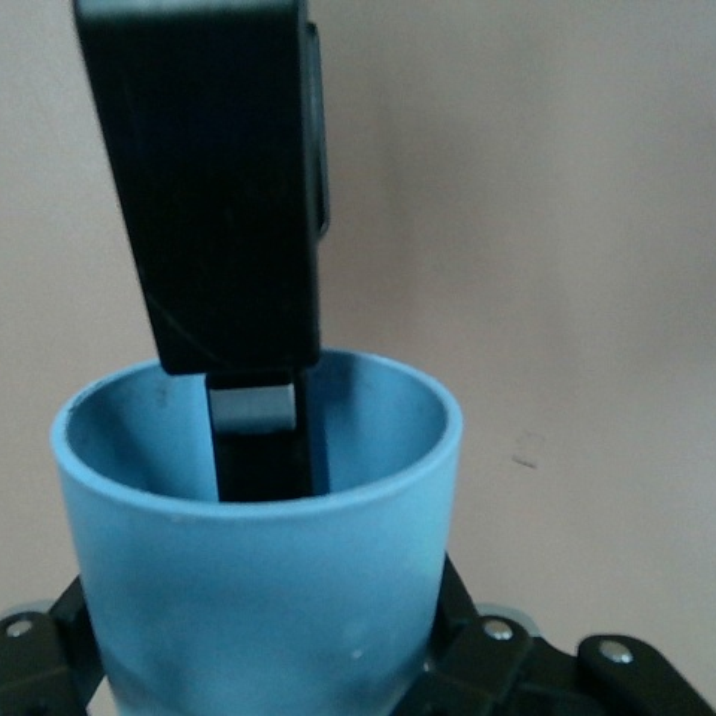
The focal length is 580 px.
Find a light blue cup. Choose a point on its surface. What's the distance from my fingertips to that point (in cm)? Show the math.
Where the fingertips would meet: at (274, 583), depth ≈ 16.4 cm
Light blue cup: at (291, 607), depth ≈ 9.7 cm
Forward = object depth − fingertip depth = 9.7 − 16.4 = -6.7 cm
Right of the fingertips ≈ 0.7 cm
Down from the fingertips ≈ -2.1 cm
Distance = √(forward² + right² + down²) = √((-6.7)² + 0.7² + (-2.1)²) = 7.1 cm
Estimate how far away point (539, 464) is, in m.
0.424
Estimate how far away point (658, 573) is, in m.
0.439
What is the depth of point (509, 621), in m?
0.111
